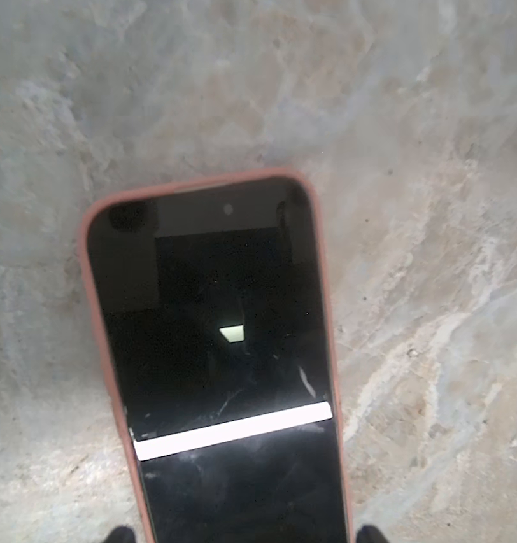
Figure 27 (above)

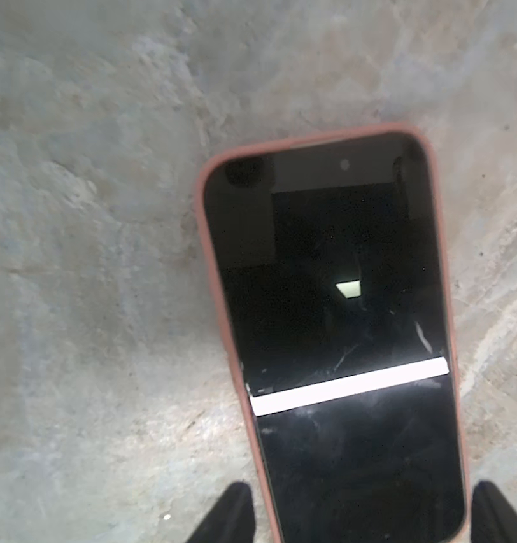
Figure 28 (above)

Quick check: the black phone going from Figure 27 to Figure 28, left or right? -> Right.
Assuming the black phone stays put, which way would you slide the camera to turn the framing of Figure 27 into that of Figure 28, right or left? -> Left.
